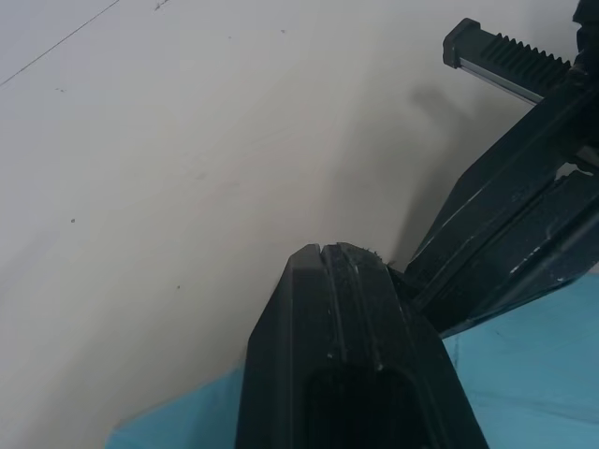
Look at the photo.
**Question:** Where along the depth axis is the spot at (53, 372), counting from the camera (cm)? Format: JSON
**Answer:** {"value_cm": 9.2}

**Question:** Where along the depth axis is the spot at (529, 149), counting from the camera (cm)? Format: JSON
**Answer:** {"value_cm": 7.9}

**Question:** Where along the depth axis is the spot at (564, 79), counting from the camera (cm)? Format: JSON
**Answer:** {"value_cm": 9.2}

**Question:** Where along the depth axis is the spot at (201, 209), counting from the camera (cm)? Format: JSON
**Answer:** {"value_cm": 11.9}

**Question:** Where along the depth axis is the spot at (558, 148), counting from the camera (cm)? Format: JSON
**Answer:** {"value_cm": 7.8}

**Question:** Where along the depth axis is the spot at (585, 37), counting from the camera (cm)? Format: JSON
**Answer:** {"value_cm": 8.8}

